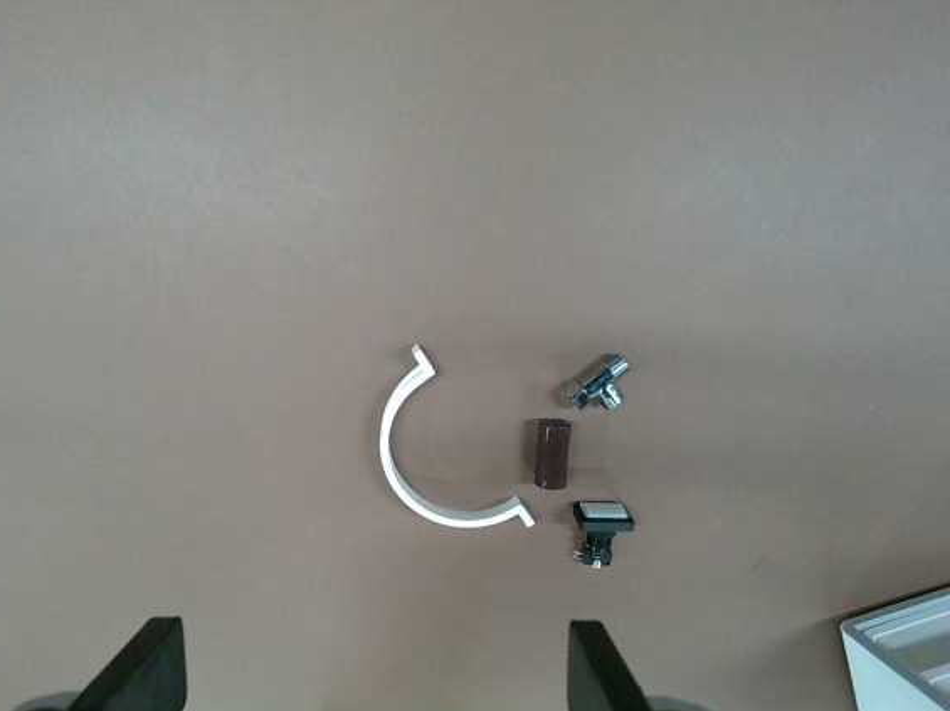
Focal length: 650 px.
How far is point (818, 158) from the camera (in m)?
0.556
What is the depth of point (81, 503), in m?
0.614
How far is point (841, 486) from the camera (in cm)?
63.5
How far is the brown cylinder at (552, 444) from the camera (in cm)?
61.2
